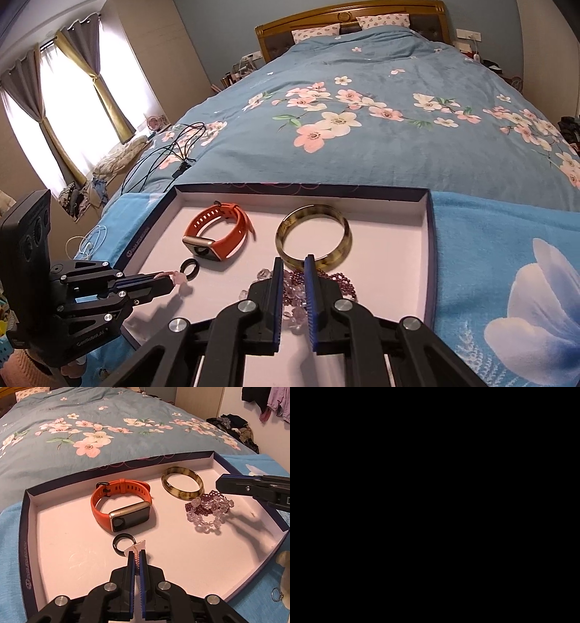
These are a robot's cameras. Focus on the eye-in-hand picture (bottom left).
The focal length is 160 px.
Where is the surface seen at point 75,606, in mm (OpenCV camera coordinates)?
(-36, 52, 64)

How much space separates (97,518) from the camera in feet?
0.505

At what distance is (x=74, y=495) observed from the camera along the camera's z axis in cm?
18.3

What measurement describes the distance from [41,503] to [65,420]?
571 mm

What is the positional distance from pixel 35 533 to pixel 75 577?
0.238 feet

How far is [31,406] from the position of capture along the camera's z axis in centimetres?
99.1

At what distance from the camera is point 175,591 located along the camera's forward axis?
0.073 m

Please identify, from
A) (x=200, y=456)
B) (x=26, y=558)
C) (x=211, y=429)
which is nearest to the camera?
(x=26, y=558)

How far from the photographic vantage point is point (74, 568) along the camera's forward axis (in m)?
0.127

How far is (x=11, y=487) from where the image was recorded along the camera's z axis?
26.7 centimetres

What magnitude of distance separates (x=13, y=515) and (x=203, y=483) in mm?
278

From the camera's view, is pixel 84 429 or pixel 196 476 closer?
pixel 196 476

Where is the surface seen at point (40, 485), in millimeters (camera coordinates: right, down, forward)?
(-123, -25, 158)

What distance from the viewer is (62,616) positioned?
0.165 ft

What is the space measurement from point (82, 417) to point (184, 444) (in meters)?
0.500

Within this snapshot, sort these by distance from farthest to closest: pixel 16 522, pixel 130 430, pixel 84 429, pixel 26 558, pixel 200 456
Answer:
pixel 130 430
pixel 84 429
pixel 200 456
pixel 16 522
pixel 26 558

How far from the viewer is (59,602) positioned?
0.059 metres

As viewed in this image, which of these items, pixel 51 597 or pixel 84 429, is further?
pixel 84 429

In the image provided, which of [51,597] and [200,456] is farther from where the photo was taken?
[200,456]

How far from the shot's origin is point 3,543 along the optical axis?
12.5 centimetres

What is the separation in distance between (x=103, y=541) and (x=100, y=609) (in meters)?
0.096

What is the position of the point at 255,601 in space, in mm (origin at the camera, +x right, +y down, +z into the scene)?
(122, 100, 115)
